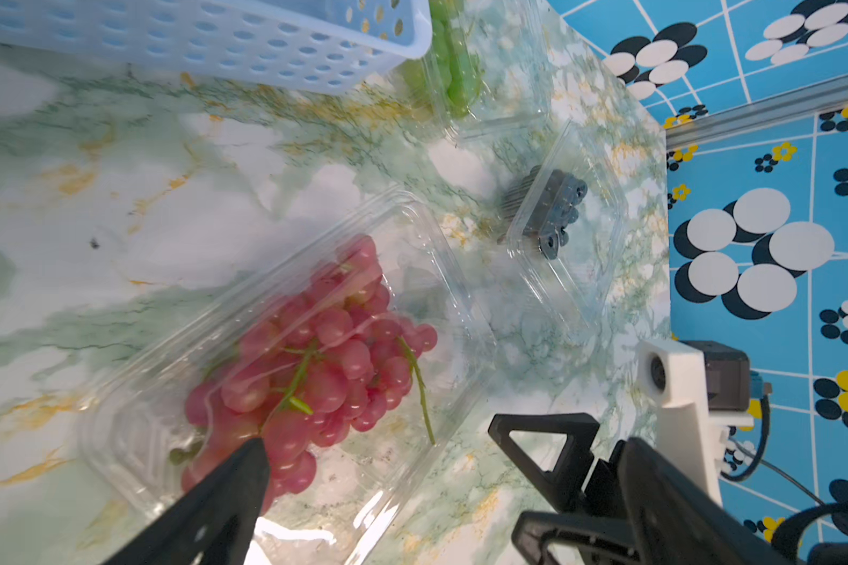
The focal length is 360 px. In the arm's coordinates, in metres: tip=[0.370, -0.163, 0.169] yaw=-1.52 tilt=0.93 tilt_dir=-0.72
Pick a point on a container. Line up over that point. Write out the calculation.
Container: at (321, 528)
Going straight down, the gripper lands at: (298, 396)
Gap right in the image ~ 0.045 m
Gap up in the image ~ -0.091 m
Image right, in the arm's axes = (cos(yaw), sin(yaw)) = (cos(-1.52), sin(-1.52)) = (0.051, -0.999)
Image up, in the arm's axes = (-sin(yaw), cos(yaw)) = (0.999, 0.051)
Move = gap right * image right + gap up * image up = 0.045 * (0.051, -0.999) + (-0.091) * (0.999, 0.051) = (-0.089, -0.050) m
New position = tip + move = (0.370, -0.163) + (-0.089, -0.050) = (0.281, -0.213) m
Distance to move = sqrt((-0.089)**2 + (-0.050)**2) = 0.102 m
Lined up before moving (within 0.02 m)? 0.102 >= 0.02, so no
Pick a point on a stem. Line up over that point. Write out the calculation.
Stem: at (404, 345)
Going straight down, the gripper lands at: (298, 396)
Gap right in the image ~ 0.073 m
Gap up in the image ~ 0.015 m
Image right, in the arm's axes = (cos(yaw), sin(yaw)) = (cos(-1.52), sin(-1.52)) = (0.051, -0.999)
Image up, in the arm's axes = (-sin(yaw), cos(yaw)) = (0.999, 0.051)
Move = gap right * image right + gap up * image up = 0.073 * (0.051, -0.999) + 0.015 * (0.999, 0.051) = (0.019, -0.072) m
New position = tip + move = (0.370, -0.163) + (0.019, -0.072) = (0.389, -0.235) m
Distance to move = sqrt(0.019**2 + (-0.072)**2) = 0.074 m
Lined up before moving (within 0.02 m)? 0.074 >= 0.02, so no
